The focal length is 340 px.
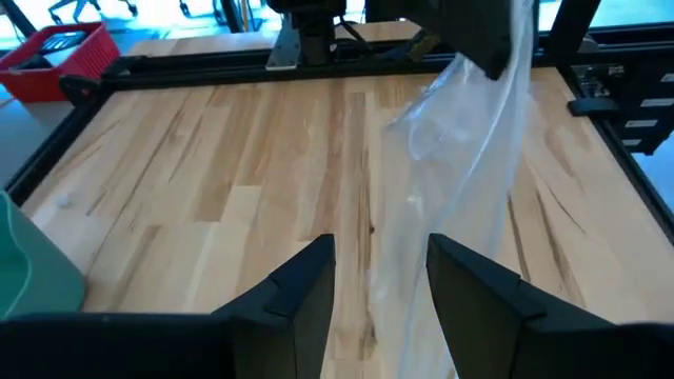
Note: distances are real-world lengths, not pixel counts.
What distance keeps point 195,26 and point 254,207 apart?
2478mm

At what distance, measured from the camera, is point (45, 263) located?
11.13 inches

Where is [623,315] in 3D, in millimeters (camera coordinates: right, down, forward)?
(237, 102, 281)

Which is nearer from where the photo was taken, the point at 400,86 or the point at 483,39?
the point at 483,39

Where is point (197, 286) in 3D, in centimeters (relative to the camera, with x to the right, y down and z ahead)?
(-14.0, 9.3, 33.3)

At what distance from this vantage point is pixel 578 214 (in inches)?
13.61

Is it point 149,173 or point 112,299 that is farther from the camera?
point 149,173

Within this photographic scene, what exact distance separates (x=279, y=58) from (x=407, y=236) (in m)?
0.38

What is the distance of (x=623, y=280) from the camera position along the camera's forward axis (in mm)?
299

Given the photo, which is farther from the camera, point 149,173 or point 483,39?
point 149,173

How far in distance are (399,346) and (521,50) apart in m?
0.25

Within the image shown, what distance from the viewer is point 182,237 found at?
0.37 metres

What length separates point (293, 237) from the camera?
36.1 cm

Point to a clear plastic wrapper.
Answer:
(462,137)

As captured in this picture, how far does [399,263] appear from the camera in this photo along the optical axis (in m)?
0.33

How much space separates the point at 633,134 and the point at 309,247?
71.4 cm

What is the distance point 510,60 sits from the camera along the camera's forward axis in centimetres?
10.0

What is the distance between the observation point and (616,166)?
1.244ft
